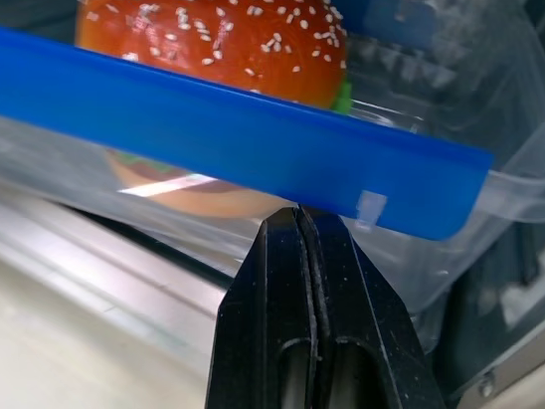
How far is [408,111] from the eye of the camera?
0.243 m

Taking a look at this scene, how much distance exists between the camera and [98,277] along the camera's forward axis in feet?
0.497

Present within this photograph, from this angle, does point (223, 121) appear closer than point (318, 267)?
No

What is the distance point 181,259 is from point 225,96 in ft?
0.290

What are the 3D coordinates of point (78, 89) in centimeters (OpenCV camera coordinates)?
(-4.8, -2.9, 9.6)

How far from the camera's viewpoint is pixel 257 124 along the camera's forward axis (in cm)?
8.7

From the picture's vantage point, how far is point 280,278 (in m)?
0.067

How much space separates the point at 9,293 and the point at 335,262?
166mm

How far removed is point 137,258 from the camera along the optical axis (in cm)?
15.8

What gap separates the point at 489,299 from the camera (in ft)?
0.376

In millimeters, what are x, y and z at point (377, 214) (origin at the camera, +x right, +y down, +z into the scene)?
(24, 2, 90)

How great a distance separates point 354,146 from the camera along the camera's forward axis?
0.082 meters

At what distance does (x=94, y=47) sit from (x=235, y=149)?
0.202ft

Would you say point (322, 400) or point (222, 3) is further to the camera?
point (222, 3)

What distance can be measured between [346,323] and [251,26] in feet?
0.326

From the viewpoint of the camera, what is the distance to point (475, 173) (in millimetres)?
81

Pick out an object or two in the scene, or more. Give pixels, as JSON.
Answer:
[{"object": "food container", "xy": [162, 188]}]
